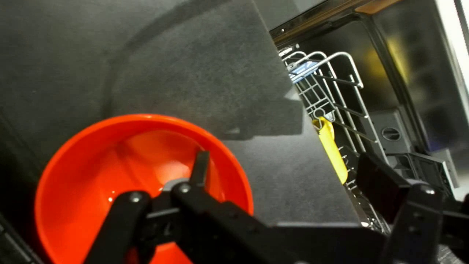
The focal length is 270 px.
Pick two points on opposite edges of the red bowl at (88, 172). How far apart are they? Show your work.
Physical size ≈ 12.8 cm
Opposite edges: (34, 209), (231, 152)
Size in the image = √((231 − 34)² + (209 − 152)²) = 205 px
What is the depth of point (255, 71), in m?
0.205
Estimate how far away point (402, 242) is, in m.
0.076
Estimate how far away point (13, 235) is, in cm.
16.4
